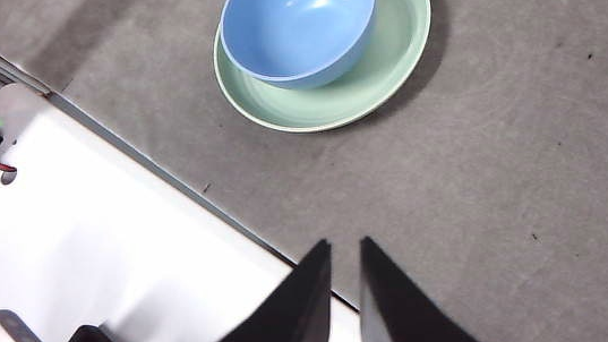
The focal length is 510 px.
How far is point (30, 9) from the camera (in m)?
0.604
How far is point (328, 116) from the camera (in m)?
0.428
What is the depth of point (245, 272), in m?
0.399
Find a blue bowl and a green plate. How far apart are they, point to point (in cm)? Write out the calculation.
Blue bowl: pixel (300, 9), depth ~ 46.9 cm
Green plate: pixel (300, 111), depth ~ 43.9 cm
Offset in the image plane ~ 9.5 cm
Depth offset = 46.9 - 43.9 = 3.0 cm
Total distance = sqrt(offset in the image plane**2 + depth offset**2) = sqrt(9.5**2 + 3.0**2) = 10.0 cm
